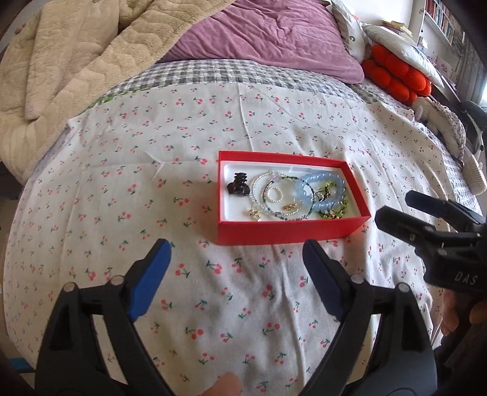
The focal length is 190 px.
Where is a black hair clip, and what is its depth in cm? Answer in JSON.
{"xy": [238, 183], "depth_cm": 19.5}
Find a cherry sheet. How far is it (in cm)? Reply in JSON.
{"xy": [152, 189], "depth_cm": 22.9}
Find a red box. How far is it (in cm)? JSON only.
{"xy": [289, 230], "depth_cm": 18.1}
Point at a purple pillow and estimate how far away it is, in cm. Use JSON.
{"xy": [274, 37], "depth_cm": 45.7}
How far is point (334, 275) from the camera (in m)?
0.074
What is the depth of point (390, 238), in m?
0.217
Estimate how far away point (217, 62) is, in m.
0.417
